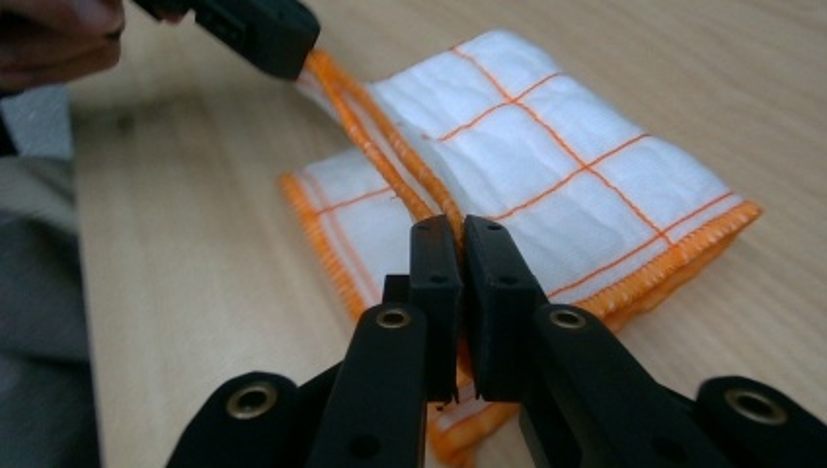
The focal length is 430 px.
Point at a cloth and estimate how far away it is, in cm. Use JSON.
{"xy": [490, 141], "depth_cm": 20.0}
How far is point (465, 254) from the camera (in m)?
0.099
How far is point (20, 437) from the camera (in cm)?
14.9
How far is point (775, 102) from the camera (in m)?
0.208
